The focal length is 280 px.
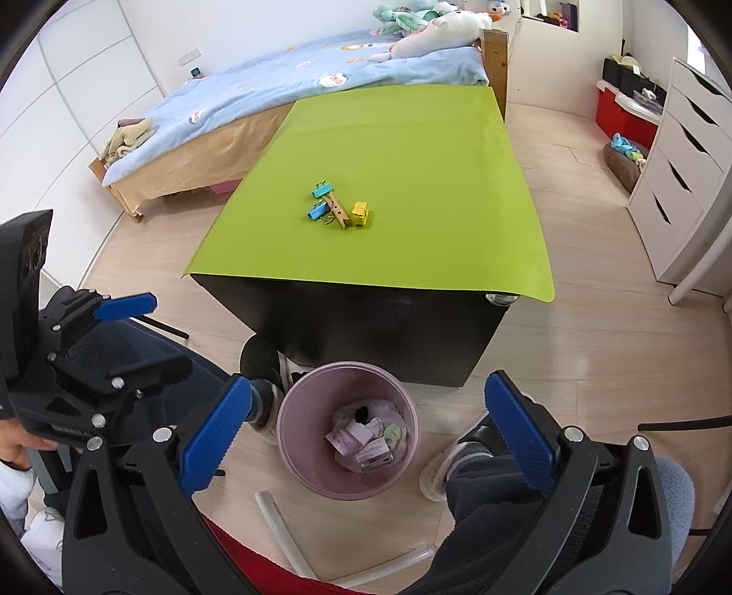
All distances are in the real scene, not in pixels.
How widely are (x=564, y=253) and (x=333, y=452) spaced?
0.79 m

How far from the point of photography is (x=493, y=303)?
241 mm

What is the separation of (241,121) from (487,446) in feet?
3.46

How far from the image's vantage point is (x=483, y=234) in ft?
0.89

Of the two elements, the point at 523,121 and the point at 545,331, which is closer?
the point at 545,331

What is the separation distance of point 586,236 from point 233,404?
0.97 m

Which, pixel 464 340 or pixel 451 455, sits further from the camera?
pixel 451 455

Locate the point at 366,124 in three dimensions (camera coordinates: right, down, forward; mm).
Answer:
(1, -312, 444)

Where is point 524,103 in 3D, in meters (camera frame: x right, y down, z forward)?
(0.956, -1.164, 1.199)

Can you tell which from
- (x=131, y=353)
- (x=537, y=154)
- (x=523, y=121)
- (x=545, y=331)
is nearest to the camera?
(x=131, y=353)

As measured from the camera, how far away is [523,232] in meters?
0.27

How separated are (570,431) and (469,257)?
21.7cm

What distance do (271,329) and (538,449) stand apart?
444 mm

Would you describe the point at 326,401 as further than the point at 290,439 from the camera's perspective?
Yes

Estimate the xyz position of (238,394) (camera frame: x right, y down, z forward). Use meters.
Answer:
(-0.047, 0.037, 0.093)

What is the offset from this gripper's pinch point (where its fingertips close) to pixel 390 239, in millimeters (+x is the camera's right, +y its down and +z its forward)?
(25, -96, 160)

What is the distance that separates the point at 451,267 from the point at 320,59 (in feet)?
3.95

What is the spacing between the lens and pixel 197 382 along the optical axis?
1.058 feet

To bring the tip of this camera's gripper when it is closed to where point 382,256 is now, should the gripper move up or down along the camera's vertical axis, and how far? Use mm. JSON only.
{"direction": "up", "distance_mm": 76}

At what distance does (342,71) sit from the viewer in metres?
0.61

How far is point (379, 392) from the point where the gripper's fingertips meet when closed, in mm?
387

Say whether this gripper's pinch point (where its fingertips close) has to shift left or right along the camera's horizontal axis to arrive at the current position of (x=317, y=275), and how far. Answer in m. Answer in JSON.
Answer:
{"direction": "left", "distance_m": 0.050}

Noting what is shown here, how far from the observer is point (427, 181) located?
0.33 m

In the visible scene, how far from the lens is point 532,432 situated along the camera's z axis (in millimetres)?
67

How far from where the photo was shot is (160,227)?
1.18m

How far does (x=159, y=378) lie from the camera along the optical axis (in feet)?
0.39

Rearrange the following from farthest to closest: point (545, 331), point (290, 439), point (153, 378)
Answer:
point (545, 331) → point (290, 439) → point (153, 378)
